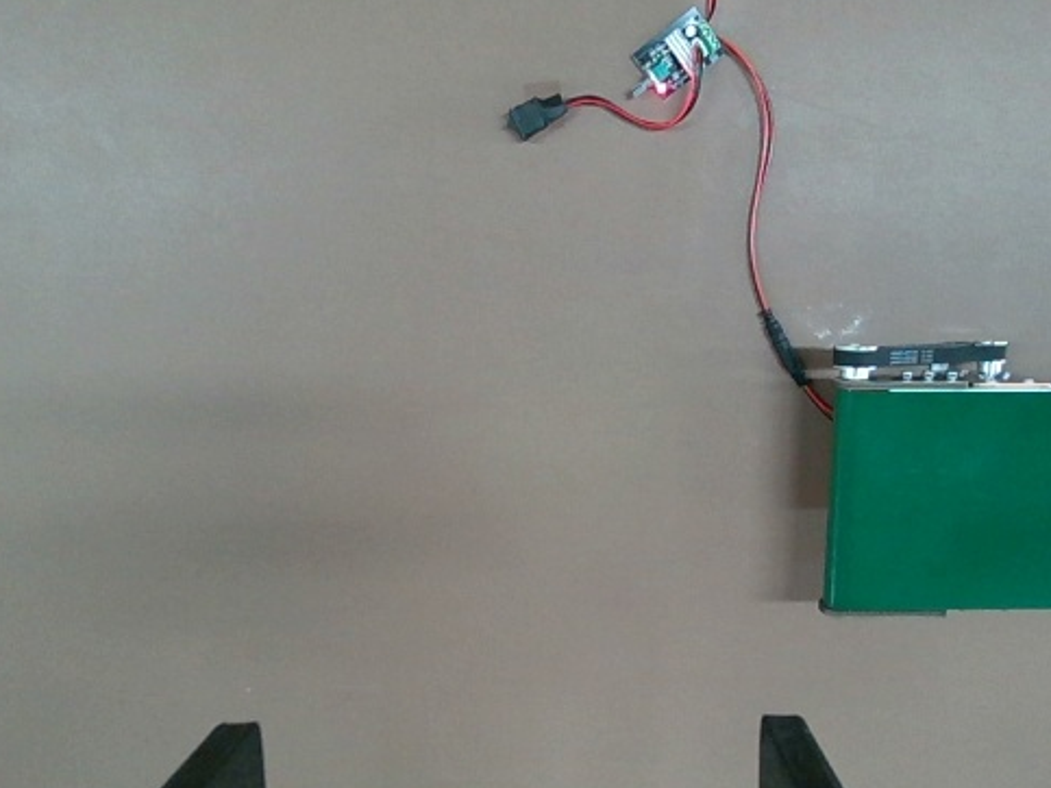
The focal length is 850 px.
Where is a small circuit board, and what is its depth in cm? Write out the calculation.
Pixel: (662, 62)
Edge pixels: (638, 85), (710, 29)
Apparent span = sqrt((710 - 638)**2 + (85 - 29)**2) = 91 px
Physical span ~ 5.7 cm
Distance = focal length * physical span / apparent span = 850 * 5.7 / 91 = 53.2 cm
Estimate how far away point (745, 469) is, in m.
0.611
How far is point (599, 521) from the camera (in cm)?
61.8
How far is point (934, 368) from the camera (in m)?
0.542
